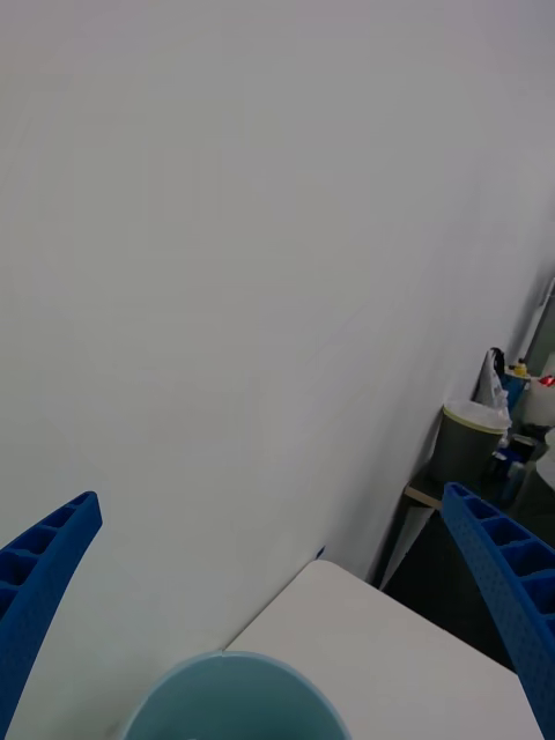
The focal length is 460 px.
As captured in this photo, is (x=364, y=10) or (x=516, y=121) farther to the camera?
(x=516, y=121)

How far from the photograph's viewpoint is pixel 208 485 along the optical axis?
1.470 feet

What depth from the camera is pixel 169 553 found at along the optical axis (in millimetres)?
434

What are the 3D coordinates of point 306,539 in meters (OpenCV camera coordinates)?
(0.051, 0.277, 0.752)

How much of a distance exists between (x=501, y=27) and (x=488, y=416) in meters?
1.017

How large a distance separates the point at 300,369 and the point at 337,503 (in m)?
0.390

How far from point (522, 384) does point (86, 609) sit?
212.5 cm

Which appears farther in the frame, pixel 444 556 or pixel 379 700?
pixel 444 556

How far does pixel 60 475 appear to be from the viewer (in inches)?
11.70

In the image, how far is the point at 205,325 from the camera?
0.363 metres

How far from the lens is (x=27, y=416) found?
26.3cm

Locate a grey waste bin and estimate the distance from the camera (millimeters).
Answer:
(468, 445), 1357 millimeters

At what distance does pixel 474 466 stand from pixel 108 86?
1.414 metres

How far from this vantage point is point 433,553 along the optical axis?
6.912 ft

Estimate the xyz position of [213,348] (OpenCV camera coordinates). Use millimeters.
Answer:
(-52, -20, 382)

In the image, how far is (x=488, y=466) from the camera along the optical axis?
4.806 feet

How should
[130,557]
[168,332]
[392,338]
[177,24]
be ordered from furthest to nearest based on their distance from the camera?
[392,338] → [130,557] → [168,332] → [177,24]

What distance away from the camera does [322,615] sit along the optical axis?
694 millimetres
